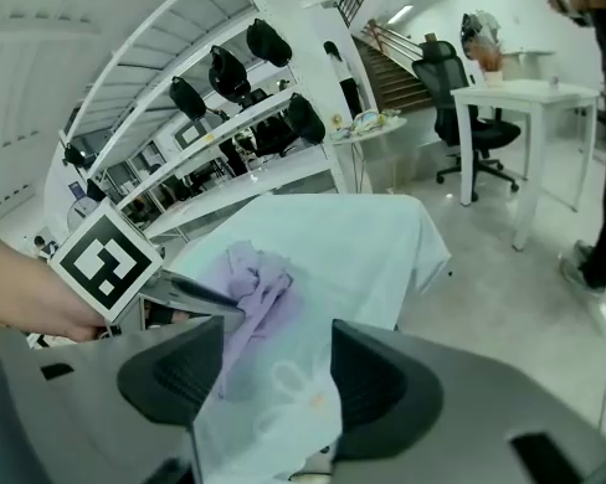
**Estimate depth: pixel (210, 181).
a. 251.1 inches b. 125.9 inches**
b

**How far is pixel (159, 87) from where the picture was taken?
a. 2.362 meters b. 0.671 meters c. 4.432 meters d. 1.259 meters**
b

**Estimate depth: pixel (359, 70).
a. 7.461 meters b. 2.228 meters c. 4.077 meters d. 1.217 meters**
b

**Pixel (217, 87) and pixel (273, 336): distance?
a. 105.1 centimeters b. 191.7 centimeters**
a

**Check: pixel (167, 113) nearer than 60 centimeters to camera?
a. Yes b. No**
b

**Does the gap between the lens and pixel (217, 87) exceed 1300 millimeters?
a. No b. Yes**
a

